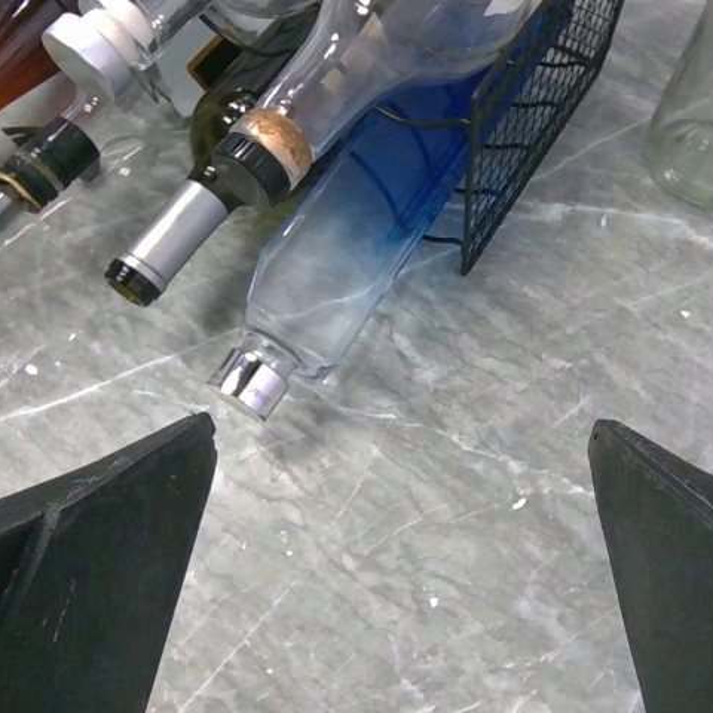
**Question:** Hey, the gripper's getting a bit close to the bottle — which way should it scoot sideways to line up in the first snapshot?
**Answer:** left

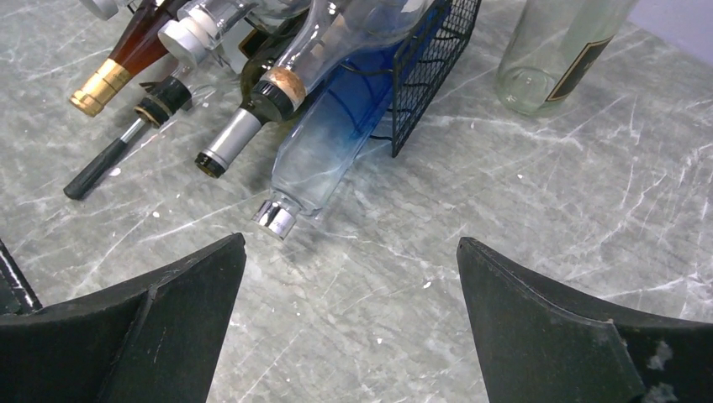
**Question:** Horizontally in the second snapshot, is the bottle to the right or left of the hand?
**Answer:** right

